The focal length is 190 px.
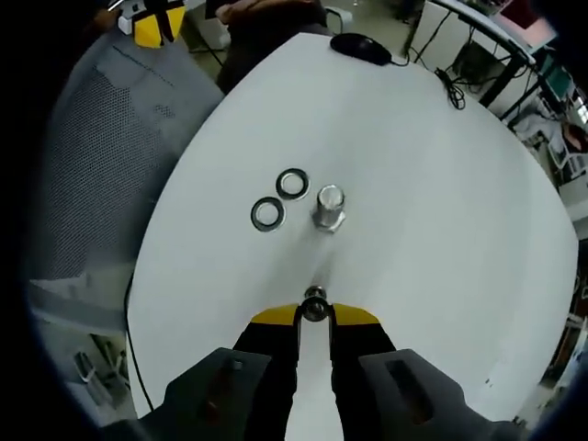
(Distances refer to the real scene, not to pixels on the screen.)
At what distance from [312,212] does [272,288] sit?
85 mm

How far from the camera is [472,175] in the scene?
0.194m

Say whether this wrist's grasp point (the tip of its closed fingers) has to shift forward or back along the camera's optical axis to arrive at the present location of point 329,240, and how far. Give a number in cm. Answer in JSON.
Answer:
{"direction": "forward", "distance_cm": 6.0}

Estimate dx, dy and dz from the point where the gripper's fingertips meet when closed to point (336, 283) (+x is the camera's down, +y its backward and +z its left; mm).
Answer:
(6, -52, -17)

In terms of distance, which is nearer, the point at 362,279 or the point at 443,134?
the point at 362,279

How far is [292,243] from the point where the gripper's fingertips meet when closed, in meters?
0.074

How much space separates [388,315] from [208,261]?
0.199 m

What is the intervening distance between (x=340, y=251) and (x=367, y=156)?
108 mm

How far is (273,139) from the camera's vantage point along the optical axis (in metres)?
0.213

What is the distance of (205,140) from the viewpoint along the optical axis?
22.1 cm

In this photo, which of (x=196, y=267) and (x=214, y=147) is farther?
(x=214, y=147)

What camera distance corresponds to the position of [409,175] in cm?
19.7

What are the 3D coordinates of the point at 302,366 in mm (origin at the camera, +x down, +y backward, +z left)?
(154, -163, 5)

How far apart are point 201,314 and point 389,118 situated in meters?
0.330

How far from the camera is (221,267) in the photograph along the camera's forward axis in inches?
7.37

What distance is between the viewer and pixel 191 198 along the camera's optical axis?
0.671 ft

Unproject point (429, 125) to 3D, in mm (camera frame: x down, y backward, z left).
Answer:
(-132, -210, -170)

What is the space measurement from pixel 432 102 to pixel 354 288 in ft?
0.977

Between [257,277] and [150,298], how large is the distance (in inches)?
6.72

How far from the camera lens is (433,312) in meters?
0.166

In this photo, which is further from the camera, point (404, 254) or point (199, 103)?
point (199, 103)

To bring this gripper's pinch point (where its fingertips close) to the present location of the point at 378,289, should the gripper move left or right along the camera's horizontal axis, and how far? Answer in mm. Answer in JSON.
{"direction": "right", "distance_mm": 59}

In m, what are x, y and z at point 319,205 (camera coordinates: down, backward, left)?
(-0.010, -0.138, -0.008)

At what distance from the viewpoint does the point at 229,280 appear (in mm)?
184

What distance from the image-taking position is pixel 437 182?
0.636 feet
